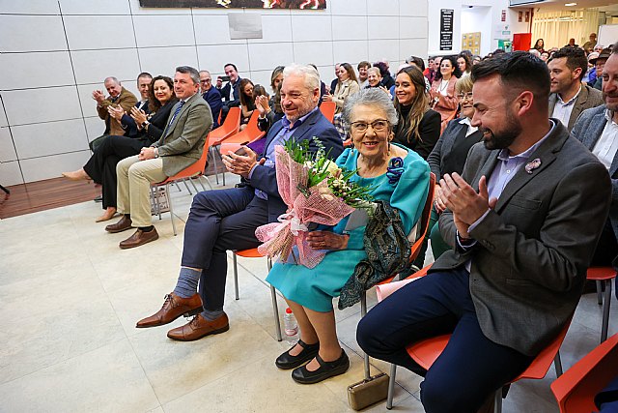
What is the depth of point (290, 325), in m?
2.438
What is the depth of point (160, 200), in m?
4.473
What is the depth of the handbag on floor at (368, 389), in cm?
190.5
